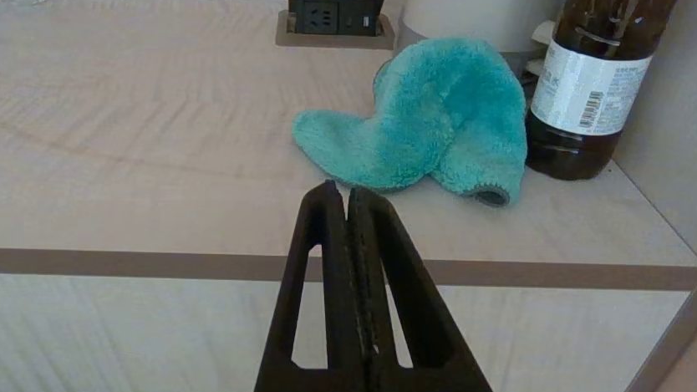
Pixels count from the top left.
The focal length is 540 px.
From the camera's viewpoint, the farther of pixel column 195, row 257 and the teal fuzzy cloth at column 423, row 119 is the teal fuzzy cloth at column 423, row 119.
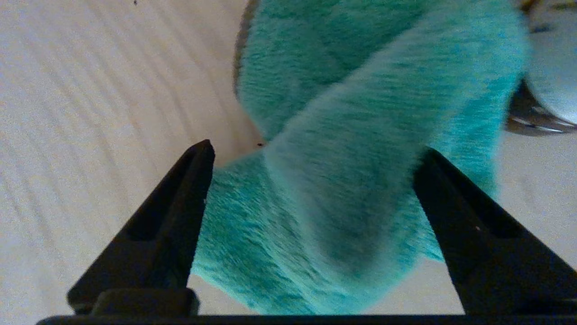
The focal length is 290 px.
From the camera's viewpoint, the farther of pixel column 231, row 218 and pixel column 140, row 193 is pixel column 140, row 193.
